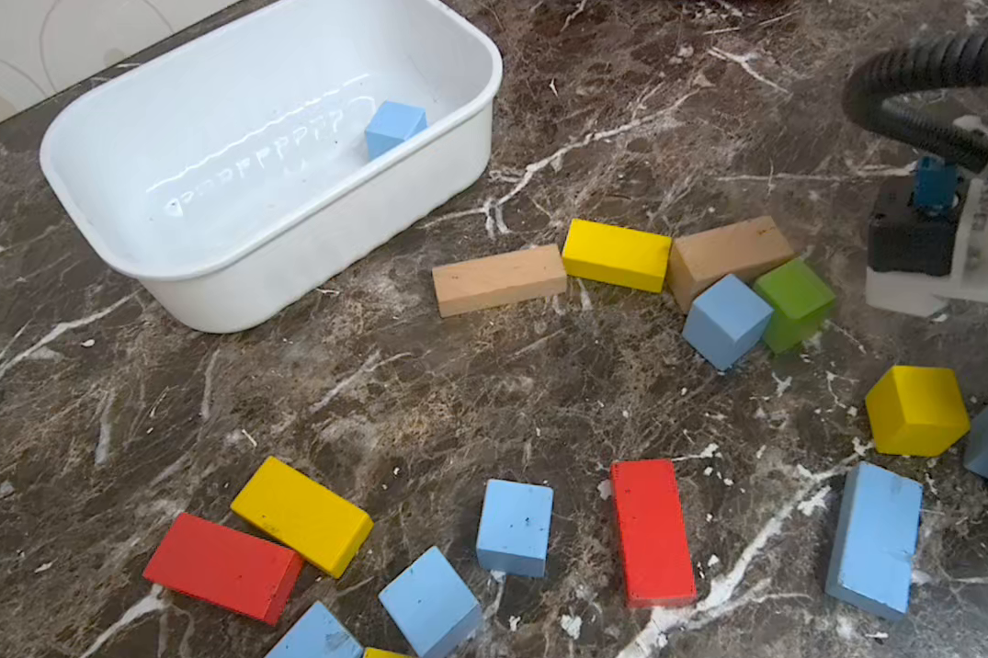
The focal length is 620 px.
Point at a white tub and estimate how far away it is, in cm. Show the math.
Location: (212, 175)
Edge pixels: (216, 30), (363, 255)
Span in the image = sqrt((363 - 216)^2 + (255 - 30)^2) = 269 px
Physical span ≈ 17.1 cm
Distance from the camera = focal length * physical span / span in the image = 620 * 17.1 / 269 = 39.4 cm
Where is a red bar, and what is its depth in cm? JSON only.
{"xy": [648, 501], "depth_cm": 28.4}
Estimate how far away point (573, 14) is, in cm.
50.3
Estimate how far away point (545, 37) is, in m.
0.487
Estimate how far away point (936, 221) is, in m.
0.246
